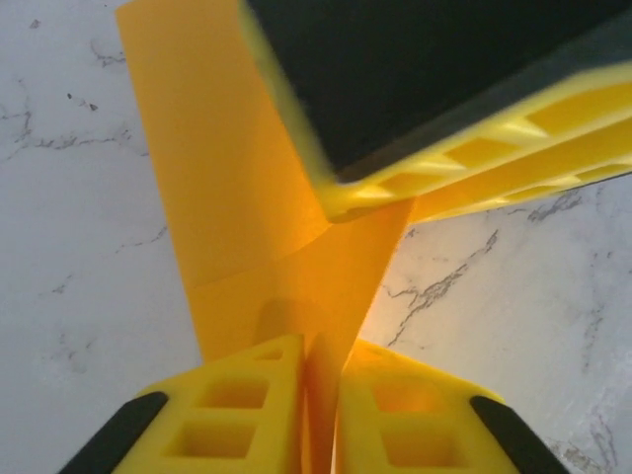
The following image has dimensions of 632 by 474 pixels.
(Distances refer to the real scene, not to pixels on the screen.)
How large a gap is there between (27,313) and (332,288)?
0.287 feet

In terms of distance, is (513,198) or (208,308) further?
(208,308)

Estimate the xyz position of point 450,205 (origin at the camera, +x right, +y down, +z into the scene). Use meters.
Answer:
(0.028, -0.006, 0.080)

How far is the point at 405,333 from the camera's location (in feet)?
0.334

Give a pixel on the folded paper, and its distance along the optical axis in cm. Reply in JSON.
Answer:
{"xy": [227, 197], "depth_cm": 11.4}

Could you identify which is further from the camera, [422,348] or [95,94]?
[95,94]

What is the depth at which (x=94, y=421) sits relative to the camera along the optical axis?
100 mm

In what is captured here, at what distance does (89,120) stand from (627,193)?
16.5 cm

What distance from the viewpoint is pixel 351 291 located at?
0.307 feet

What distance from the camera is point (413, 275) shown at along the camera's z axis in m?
0.106

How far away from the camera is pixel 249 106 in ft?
0.400

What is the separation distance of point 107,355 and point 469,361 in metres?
0.097

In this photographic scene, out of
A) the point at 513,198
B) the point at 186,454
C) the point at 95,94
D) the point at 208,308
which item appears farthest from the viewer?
the point at 95,94

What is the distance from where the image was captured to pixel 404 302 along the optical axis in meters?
0.104

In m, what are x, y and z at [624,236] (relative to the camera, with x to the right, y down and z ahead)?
(0.085, 0.000, 0.105)

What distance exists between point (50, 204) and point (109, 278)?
1.26 inches

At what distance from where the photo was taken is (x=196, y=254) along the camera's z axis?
0.110 m

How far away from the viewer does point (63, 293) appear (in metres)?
0.110
